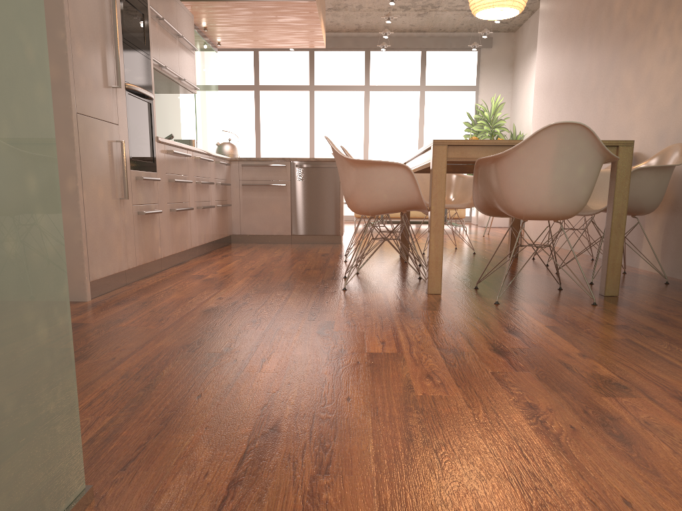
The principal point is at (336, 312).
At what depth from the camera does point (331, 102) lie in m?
10.9

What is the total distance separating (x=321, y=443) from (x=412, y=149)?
34.1 ft

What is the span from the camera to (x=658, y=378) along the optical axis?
5.73 feet

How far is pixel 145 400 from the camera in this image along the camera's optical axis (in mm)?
1535

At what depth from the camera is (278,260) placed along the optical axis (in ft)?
15.6

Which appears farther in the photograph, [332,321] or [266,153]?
[266,153]

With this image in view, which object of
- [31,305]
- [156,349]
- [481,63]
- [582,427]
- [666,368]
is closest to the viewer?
[31,305]

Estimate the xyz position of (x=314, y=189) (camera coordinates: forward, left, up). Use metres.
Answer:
(6.19, 0.24, 1.30)

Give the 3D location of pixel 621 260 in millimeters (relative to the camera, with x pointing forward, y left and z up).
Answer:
(3126, -1512, 277)

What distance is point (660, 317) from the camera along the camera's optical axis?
103 inches

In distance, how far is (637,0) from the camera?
4458mm

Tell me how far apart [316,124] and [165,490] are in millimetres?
10629

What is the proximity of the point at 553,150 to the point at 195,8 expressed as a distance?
5.57 metres

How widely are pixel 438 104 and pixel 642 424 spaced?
408 inches

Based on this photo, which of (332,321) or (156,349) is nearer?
(156,349)

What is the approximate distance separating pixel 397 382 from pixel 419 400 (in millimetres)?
155

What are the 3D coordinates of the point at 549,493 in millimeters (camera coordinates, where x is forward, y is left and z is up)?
(1073, -388, -330)

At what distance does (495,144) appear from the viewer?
9.94 feet

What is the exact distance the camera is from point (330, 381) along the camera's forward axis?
1.70 meters

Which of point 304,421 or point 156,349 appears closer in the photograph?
point 304,421

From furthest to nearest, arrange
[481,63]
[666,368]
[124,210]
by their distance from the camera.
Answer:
1. [481,63]
2. [124,210]
3. [666,368]

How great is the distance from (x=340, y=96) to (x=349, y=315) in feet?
30.1

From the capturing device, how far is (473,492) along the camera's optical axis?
1076mm
